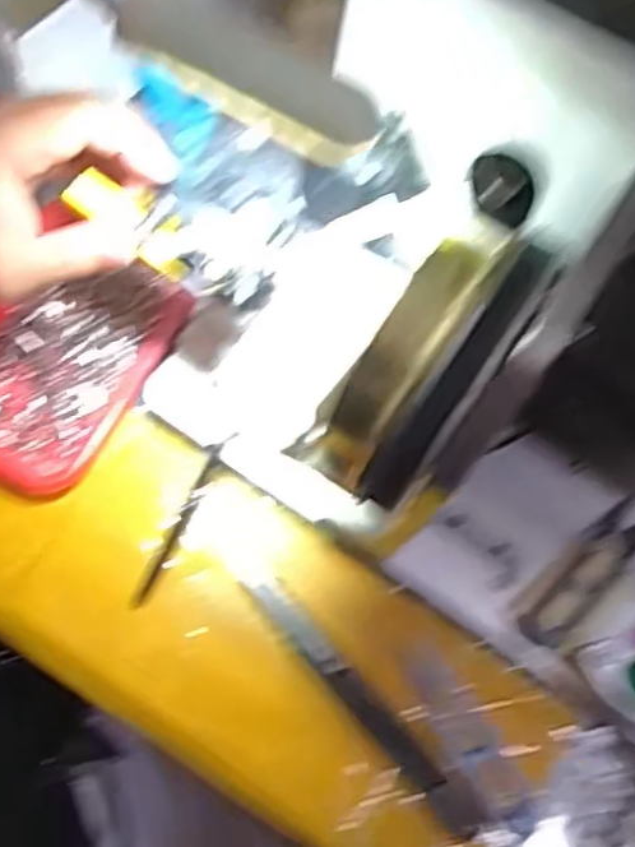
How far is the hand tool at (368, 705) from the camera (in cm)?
41.1
